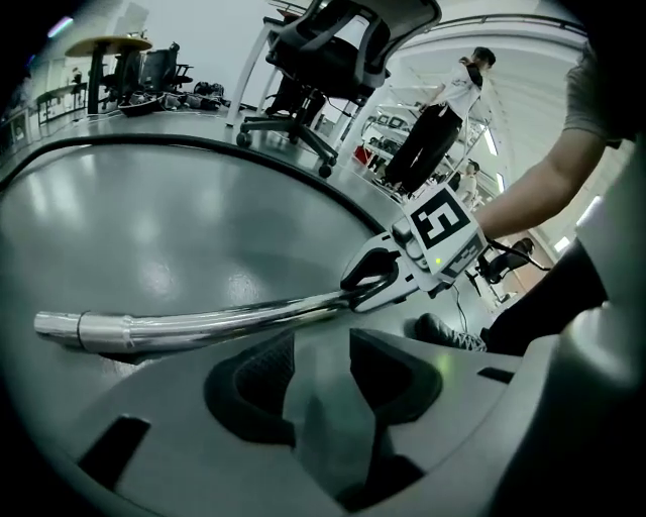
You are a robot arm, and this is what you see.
Seen from the camera, pixel (x=412, y=308) lies further off than pixel (x=185, y=198) by about 4 in.
Along the camera's viewing axis, pixel (x=260, y=262) is 9 in out.
Of pixel (x=303, y=115) and pixel (x=290, y=204), the one sitting further away is pixel (x=303, y=115).
The segment joining pixel (x=260, y=262) and pixel (x=303, y=115) has a length of 36 in.
Pixel (x=327, y=218) has a depth from the camera of 17 in.
The estimated depth of pixel (x=419, y=204) from the camera is 6 in.
The straight-line distance between pixel (x=185, y=198) and pixel (x=290, y=204) is 10 in.
